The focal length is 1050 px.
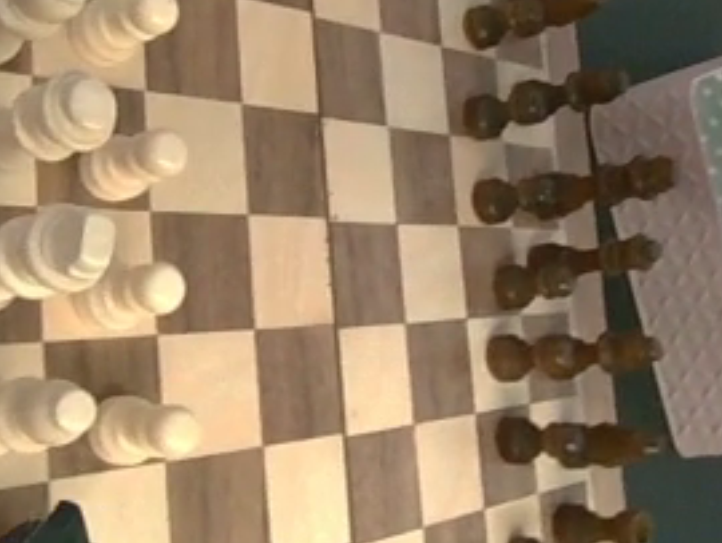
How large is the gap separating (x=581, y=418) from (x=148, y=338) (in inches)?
7.25

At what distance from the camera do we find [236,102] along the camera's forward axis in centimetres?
28.6

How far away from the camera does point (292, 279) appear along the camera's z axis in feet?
0.960

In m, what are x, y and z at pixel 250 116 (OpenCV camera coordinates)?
(-0.030, -0.043, 0.289)

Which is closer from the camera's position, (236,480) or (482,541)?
(236,480)

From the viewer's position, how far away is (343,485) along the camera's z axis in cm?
29.8

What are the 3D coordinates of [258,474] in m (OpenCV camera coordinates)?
(-0.026, 0.052, 0.278)

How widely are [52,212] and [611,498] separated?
26.3 centimetres

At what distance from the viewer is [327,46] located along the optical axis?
1.024 feet

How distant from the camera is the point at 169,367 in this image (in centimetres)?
26.3

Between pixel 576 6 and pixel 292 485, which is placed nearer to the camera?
pixel 292 485

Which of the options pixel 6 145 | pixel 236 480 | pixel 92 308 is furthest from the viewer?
pixel 236 480

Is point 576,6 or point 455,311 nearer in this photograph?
point 455,311

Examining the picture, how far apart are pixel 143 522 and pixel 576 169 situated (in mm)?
222

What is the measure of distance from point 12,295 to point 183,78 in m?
0.084

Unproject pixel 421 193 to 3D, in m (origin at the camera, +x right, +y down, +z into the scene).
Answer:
(0.020, -0.025, 0.334)

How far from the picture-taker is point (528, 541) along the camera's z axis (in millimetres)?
342

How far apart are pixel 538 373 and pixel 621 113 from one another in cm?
14.2

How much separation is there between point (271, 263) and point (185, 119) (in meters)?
0.045

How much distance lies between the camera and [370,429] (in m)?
0.307

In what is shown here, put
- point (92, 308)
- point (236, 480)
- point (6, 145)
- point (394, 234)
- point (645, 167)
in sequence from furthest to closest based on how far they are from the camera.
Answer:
point (645, 167), point (394, 234), point (236, 480), point (92, 308), point (6, 145)

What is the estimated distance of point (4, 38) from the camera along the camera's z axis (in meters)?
0.227

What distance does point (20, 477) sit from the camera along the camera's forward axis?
234 millimetres
